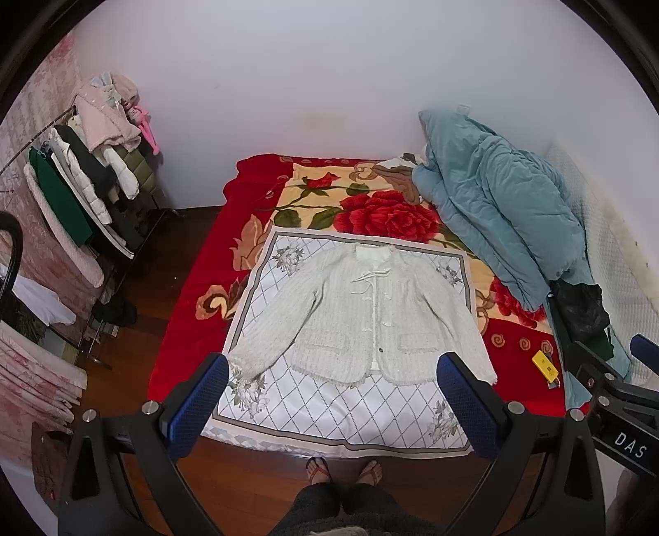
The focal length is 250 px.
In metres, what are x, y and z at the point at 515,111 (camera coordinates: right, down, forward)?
(1.028, -0.941, 0.897)

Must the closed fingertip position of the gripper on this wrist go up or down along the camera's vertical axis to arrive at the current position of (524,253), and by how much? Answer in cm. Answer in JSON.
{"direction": "up", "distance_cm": 13.3}

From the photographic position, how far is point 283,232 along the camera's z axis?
1026 mm

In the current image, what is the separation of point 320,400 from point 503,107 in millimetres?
1630

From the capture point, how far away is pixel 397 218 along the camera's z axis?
1067 mm

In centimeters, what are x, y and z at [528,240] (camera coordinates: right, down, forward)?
(74.7, -14.4, 74.0)

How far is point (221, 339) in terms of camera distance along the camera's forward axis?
2.455ft

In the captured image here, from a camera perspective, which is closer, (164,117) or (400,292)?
(400,292)

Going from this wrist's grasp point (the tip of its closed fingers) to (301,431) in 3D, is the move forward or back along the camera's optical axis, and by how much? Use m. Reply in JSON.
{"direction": "forward", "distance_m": 0.461}

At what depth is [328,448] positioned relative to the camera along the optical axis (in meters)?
0.579

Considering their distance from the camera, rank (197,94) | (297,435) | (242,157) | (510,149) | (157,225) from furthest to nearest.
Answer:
(157,225), (242,157), (197,94), (510,149), (297,435)

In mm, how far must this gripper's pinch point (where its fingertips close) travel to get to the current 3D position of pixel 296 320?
656

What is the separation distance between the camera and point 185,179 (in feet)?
5.084

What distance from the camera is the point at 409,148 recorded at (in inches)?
49.87

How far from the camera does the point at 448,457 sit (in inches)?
21.88

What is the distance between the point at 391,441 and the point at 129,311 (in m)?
1.639

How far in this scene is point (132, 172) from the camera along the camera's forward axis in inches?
40.95

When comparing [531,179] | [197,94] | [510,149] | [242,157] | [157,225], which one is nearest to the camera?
[531,179]

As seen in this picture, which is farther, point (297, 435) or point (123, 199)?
point (123, 199)

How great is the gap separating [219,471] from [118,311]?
3.704 feet

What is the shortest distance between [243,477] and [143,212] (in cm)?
207.7

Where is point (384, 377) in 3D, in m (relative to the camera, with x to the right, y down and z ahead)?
(0.149, 0.278, 0.664)

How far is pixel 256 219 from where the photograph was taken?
1076 mm

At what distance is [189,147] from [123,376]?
152.1 cm

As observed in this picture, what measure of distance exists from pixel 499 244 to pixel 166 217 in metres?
2.291

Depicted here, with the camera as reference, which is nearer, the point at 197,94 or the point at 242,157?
the point at 197,94

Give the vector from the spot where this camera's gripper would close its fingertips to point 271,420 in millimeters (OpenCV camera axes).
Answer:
(-165, 349, 469)
